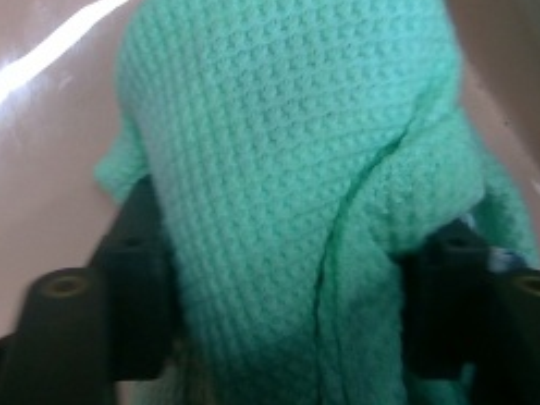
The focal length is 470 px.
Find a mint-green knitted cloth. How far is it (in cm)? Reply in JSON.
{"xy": [301, 140], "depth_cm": 7.9}
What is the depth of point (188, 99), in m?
0.083
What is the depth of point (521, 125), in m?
0.117
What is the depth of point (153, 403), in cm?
9.2
